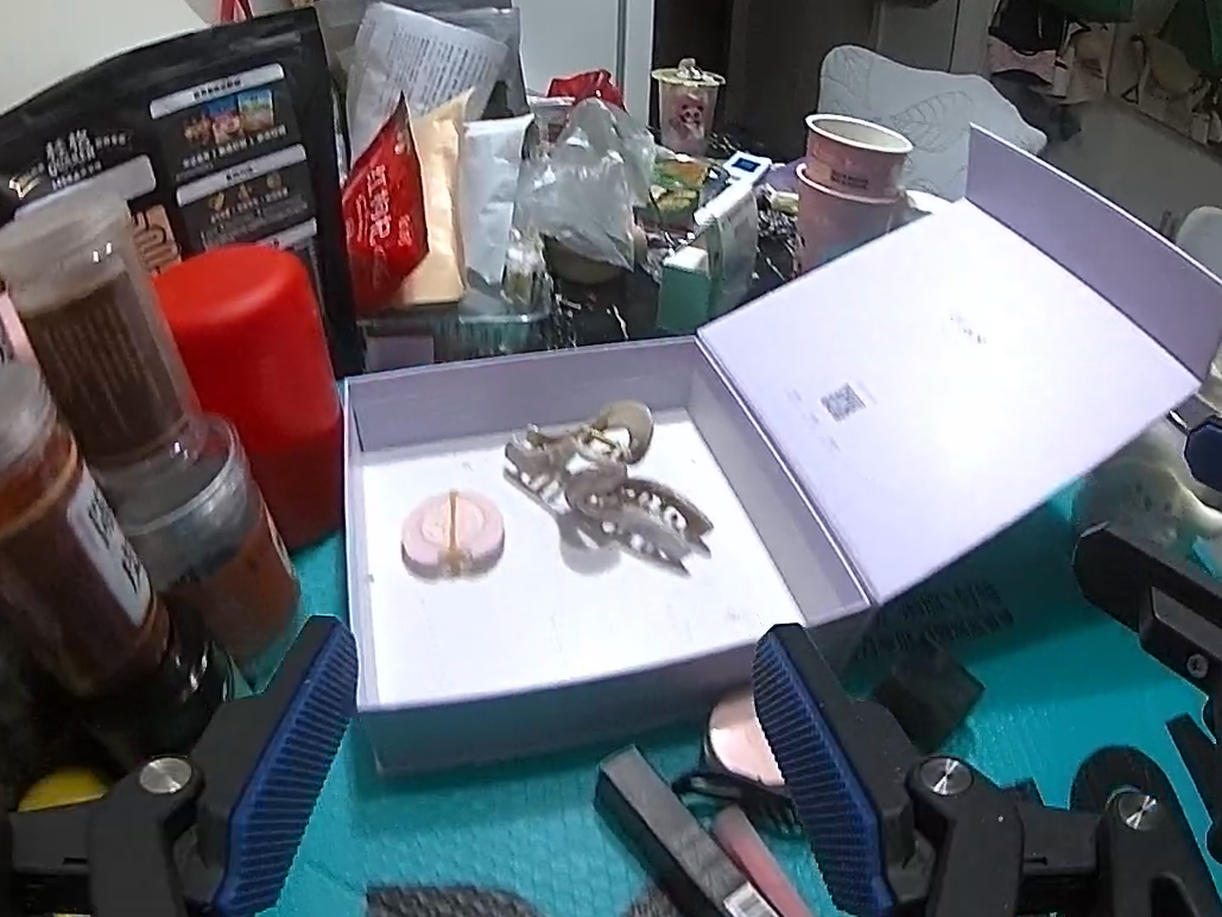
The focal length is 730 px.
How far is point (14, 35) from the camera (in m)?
0.320
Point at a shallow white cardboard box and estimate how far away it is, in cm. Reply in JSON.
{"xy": [871, 419], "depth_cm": 35.0}
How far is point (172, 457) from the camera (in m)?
0.275
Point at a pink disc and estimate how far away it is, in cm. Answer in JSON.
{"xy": [455, 532], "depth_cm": 38.3}
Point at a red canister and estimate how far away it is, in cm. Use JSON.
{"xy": [244, 317], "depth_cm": 31.2}
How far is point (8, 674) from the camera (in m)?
0.217
